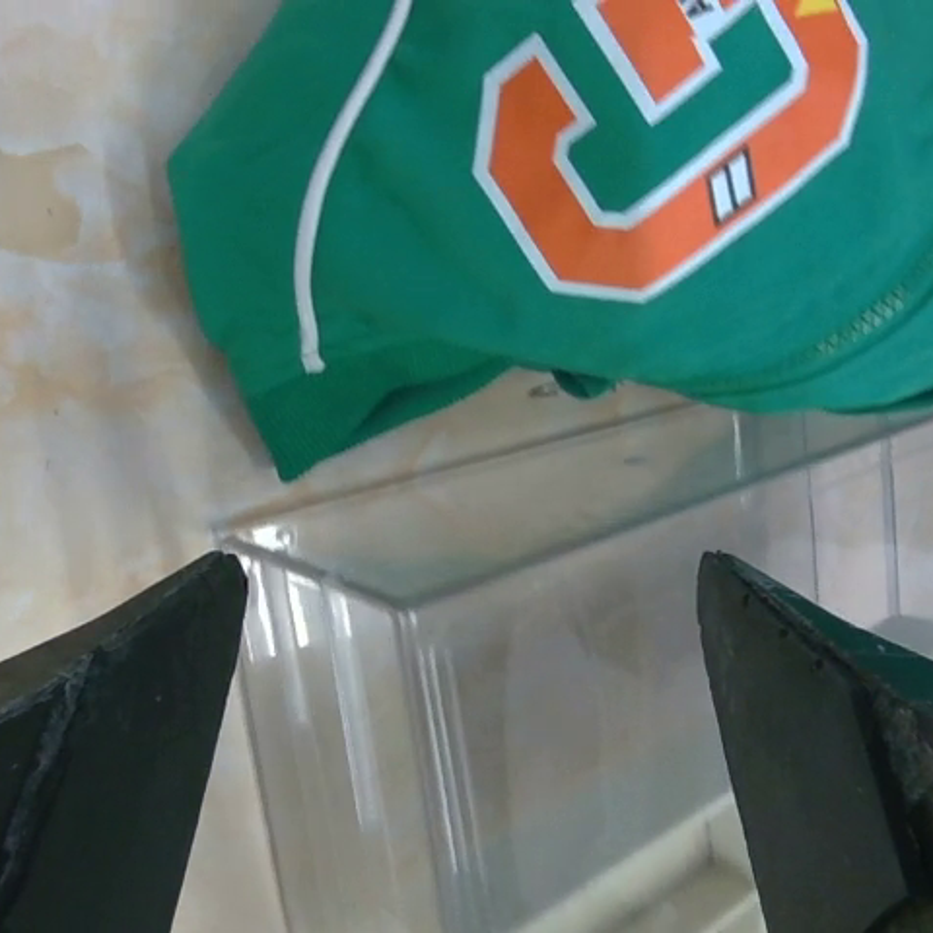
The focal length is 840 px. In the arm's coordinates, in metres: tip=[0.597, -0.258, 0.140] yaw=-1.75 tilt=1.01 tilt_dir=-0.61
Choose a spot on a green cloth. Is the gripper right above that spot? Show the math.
Green cloth: pixel (741, 203)
Going straight down, the gripper lands at: (246, 535)
Gap right in the image ≈ 0.084 m
Gap up in the image ≈ 0.083 m
Image right, in the arm's axes = (cos(yaw), sin(yaw)) = (cos(-1.75), sin(-1.75)) = (-0.178, -0.984)
Image up, in the arm's axes = (-sin(yaw), cos(yaw)) = (0.984, -0.178)
Move = gap right × image right + gap up × image up = 0.084 × (-0.178, -0.984) + 0.083 × (0.984, -0.178) = (0.067, -0.097) m
Goal = tip + move = (0.597, -0.258) + (0.067, -0.097) = (0.664, -0.355) m
Length of the move = √(0.067² + (-0.097)²) = 0.118 m
Lined up (within 0.02 m)? 0.118 ≥ 0.02, so no
